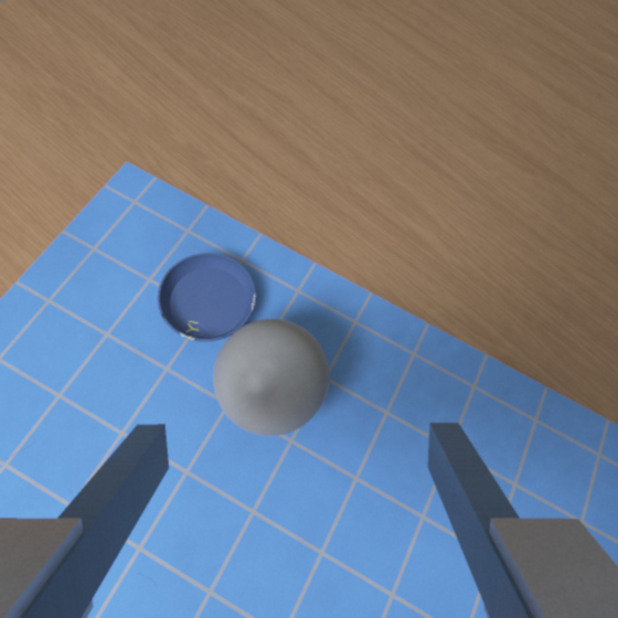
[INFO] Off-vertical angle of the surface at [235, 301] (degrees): 90
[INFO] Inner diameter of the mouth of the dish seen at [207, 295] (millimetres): 60
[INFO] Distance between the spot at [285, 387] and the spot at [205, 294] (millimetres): 111
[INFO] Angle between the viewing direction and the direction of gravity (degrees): 23
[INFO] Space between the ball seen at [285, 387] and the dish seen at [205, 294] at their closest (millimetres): 12
